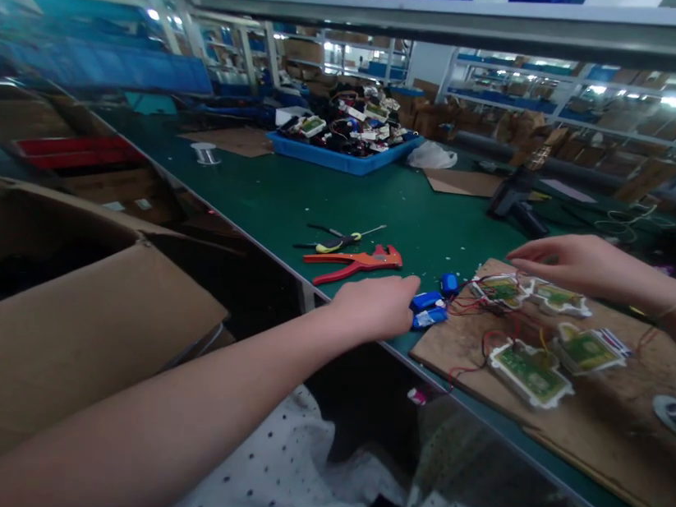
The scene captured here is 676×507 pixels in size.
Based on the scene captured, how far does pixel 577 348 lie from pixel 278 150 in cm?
106.5

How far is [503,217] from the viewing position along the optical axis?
617 mm

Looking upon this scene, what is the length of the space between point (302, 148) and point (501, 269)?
2.546ft

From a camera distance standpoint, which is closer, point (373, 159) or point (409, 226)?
point (409, 226)

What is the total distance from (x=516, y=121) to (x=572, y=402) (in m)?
5.421

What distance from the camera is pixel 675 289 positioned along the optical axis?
157mm

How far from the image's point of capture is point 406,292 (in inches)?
11.06

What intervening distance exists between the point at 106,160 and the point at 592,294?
2005 millimetres

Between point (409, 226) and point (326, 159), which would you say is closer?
point (409, 226)

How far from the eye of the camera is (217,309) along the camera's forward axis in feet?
1.783

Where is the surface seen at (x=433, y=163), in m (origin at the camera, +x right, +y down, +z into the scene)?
(0.367, -0.457, 0.912)

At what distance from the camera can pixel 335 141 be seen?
0.813 metres

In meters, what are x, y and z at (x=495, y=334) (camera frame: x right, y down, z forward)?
(0.221, 0.150, 0.319)

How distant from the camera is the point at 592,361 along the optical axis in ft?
0.914

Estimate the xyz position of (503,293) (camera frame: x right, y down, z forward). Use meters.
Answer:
(0.271, 0.088, 0.372)

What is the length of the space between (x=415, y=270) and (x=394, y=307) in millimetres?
229

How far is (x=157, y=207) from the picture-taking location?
1.841m

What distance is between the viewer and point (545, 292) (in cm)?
37.8

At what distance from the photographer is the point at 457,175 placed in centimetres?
90.6

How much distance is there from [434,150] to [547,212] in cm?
50.1
